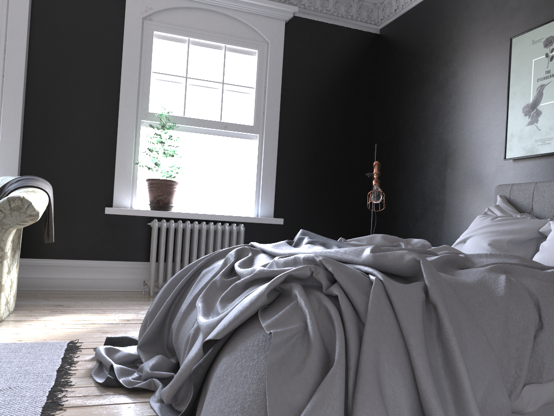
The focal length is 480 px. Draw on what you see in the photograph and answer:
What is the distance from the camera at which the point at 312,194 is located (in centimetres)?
612

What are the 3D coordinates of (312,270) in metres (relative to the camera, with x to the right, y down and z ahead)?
(0.13, 0.19, 1.77)

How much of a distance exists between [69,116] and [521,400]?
494 centimetres

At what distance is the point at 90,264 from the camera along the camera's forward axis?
5222 millimetres

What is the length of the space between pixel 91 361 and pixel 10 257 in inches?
55.0

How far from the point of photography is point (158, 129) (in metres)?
5.21

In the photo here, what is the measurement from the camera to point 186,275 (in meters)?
2.87

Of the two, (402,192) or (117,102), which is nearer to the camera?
(117,102)

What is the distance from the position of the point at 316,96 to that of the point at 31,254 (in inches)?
150

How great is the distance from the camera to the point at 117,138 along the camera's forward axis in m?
5.19

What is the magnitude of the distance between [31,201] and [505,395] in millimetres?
3277

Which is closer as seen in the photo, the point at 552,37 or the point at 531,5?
the point at 552,37

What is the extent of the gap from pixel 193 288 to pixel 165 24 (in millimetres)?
3776

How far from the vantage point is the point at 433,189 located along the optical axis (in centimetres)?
516

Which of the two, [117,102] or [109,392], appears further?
[117,102]

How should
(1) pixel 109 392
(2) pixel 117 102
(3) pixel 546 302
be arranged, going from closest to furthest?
(3) pixel 546 302
(1) pixel 109 392
(2) pixel 117 102

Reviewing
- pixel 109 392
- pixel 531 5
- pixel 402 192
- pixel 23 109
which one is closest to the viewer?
pixel 109 392

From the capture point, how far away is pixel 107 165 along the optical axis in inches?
208

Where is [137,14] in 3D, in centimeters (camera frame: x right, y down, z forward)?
(-152, -222, 525)

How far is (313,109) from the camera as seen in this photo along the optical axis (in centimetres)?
611

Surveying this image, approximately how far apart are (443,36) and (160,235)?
12.3 ft

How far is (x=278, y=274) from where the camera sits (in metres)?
1.92

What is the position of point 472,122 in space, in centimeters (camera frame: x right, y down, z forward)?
(190, -92, 466)
